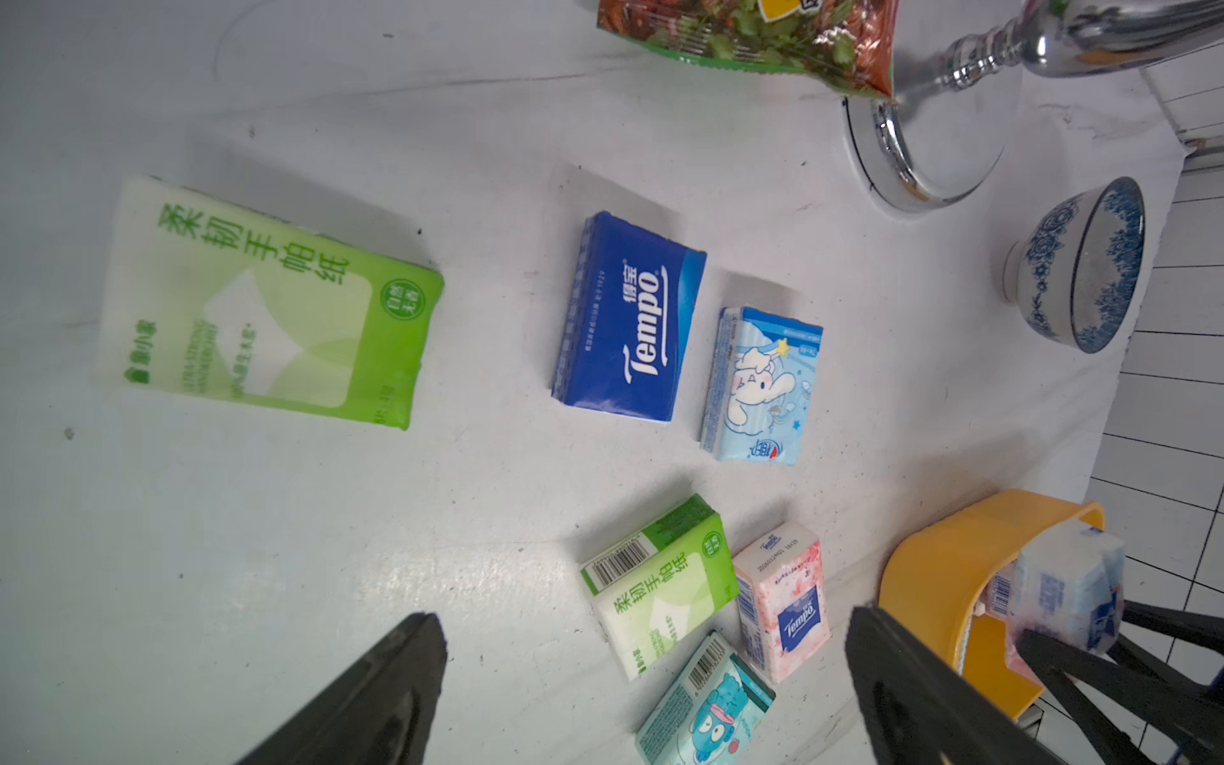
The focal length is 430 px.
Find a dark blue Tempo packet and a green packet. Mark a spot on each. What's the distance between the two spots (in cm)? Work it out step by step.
Dark blue Tempo packet: at (639, 275), depth ≈ 17.3 cm
Green packet: at (252, 312), depth ≈ 12.0 cm
Difference across the image ≈ 11.2 cm
Depth difference = 17.3 - 12.0 = 5.3 cm
Total distance = sqrt(difference across the image^2 + depth difference^2) = sqrt(11.2^2 + 5.3^2) = 12.4 cm
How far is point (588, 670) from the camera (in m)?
0.23
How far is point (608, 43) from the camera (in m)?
0.18
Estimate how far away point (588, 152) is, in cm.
18.4
